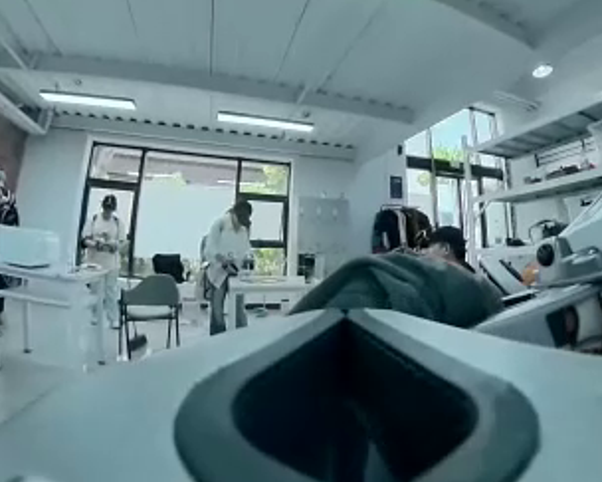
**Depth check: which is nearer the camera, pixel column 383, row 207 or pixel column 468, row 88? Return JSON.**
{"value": "pixel column 468, row 88"}

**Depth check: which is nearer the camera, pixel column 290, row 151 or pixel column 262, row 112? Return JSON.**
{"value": "pixel column 262, row 112"}

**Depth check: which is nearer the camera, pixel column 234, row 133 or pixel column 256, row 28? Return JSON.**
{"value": "pixel column 256, row 28"}

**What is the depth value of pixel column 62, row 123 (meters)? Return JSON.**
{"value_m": 4.16}

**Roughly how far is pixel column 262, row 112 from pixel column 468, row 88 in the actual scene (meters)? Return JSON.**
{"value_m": 2.84}

